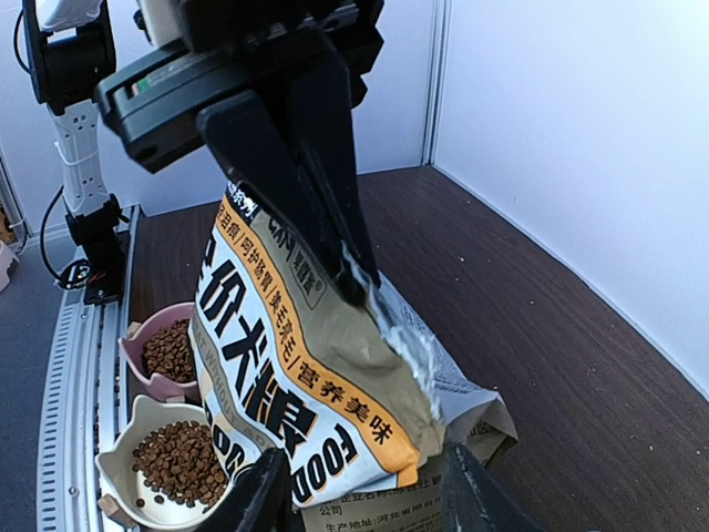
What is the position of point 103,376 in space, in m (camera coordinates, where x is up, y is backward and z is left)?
(-0.142, -0.383, 0.324)

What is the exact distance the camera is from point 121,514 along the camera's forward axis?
0.231 meters

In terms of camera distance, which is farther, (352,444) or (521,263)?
(521,263)

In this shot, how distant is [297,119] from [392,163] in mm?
861

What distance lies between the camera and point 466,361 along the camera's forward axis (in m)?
0.443

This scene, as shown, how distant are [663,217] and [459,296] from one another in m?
0.350

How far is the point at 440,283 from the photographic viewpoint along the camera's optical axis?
56.2 centimetres

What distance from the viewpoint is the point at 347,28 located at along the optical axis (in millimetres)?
115

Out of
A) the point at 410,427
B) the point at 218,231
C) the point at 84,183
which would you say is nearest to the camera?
the point at 410,427

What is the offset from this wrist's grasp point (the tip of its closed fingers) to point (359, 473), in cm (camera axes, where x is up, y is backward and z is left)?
(-2.8, -4.1, 0.2)

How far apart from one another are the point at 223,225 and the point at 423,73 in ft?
2.548

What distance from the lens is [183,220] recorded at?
2.227 ft

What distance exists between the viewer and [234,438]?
199mm

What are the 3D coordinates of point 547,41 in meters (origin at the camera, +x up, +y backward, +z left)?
(0.402, -0.540, -0.340)

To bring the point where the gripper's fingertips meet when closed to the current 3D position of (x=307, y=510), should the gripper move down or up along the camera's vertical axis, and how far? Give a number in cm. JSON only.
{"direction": "down", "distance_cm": 6.1}

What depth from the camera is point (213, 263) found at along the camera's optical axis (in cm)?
23.8

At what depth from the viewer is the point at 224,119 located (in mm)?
94

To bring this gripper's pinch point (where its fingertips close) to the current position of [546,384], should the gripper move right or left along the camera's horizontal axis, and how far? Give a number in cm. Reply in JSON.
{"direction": "right", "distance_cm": 23.1}

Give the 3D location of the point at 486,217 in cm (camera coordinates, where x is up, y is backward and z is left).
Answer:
(9.3, -73.0, -25.7)

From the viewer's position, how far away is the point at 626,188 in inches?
19.26

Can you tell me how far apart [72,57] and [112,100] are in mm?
320

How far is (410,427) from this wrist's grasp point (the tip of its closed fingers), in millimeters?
39

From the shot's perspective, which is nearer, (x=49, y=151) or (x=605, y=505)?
(x=605, y=505)

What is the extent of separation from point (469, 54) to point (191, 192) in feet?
2.262

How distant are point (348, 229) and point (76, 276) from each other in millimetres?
622

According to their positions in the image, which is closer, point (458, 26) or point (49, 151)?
point (49, 151)

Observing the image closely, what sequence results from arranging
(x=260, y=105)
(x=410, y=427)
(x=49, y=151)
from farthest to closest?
1. (x=49, y=151)
2. (x=410, y=427)
3. (x=260, y=105)
